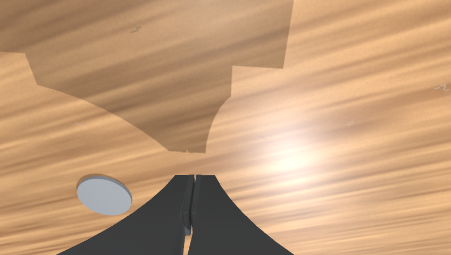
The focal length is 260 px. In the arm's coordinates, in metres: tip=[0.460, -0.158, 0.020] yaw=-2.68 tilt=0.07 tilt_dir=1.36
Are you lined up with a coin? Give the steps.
Coin: pixel (104, 195)
Spot straight below the gripper: (199, 162)
Error right in the image ≈ -0.046 m
Error up in the image ≈ -0.022 m
Image right, in the arm's axes = (cos(yaw), sin(yaw)) = (cos(-2.68), sin(-2.68)) = (-0.895, -0.445)
Image up, in the arm's axes = (-sin(yaw), cos(yaw)) = (0.445, -0.895)
Move = error right × image right + error up × image up = -0.046 × (-0.895, -0.445) + (-0.022) × (0.445, -0.895) = (0.031, 0.040) m
Target = tip + move = (0.460, -0.158) + (0.031, 0.040) = (0.491, -0.118) m
Length of the move = √(0.031² + 0.040²) = 0.051 m
Lined up (within 0.02 m)? 0.051 ≥ 0.02, so no
